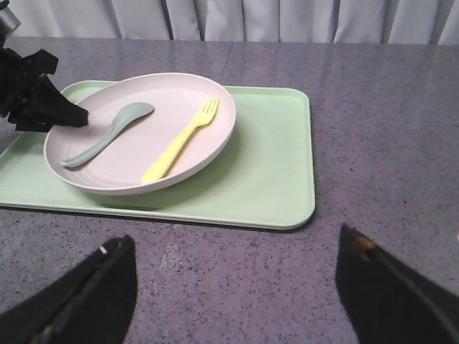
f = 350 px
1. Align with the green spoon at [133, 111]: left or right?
Going by the photo, left.
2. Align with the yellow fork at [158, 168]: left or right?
Going by the photo, left.
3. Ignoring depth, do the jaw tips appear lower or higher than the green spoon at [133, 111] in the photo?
The jaw tips are lower in the photo.
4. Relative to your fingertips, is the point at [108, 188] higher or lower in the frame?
The point at [108, 188] is higher in the frame.
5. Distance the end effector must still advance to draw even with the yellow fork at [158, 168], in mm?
It's 285 mm.
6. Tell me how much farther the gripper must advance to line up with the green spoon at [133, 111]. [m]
The green spoon at [133, 111]: 0.39 m.
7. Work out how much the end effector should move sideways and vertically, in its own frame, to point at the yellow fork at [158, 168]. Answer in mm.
Move 85 mm to the left and 79 mm down.
